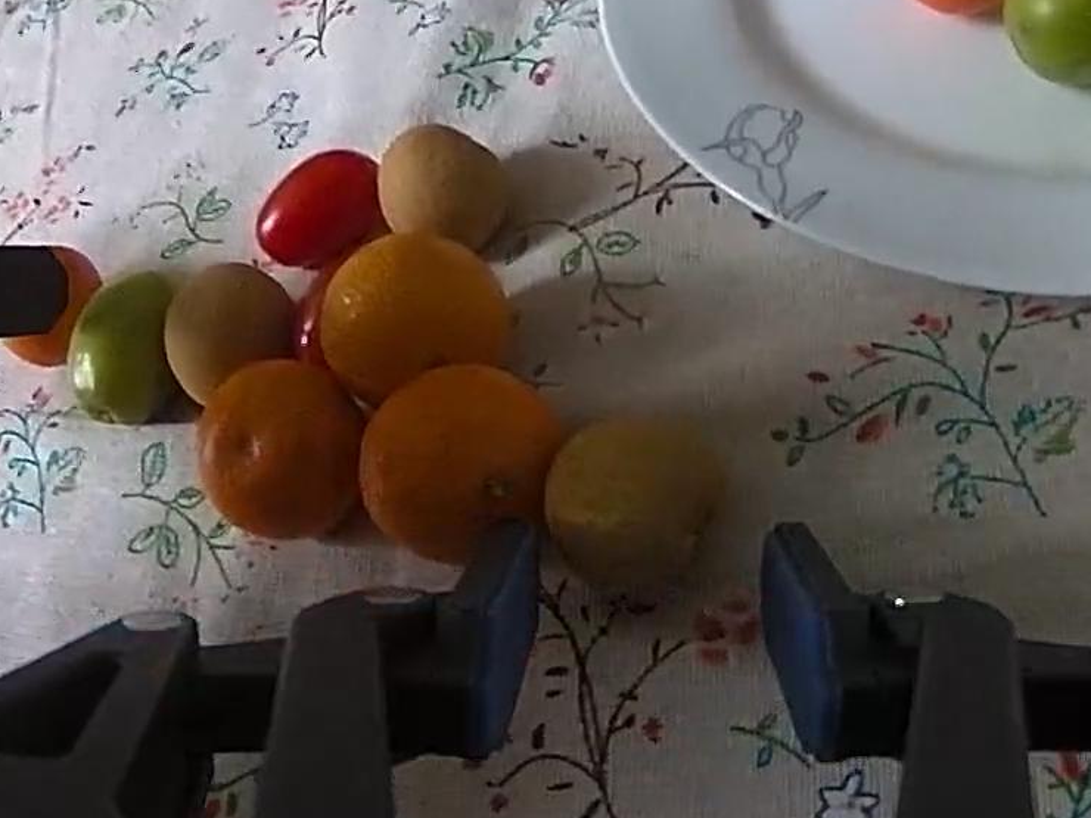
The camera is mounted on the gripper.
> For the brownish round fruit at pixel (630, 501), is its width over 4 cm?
No.
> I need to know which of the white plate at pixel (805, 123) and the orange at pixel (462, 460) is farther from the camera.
the white plate
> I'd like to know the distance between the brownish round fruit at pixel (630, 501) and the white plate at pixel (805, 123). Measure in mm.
Just about 89 mm.
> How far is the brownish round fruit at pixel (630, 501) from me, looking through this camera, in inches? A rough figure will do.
It's 6 in away.
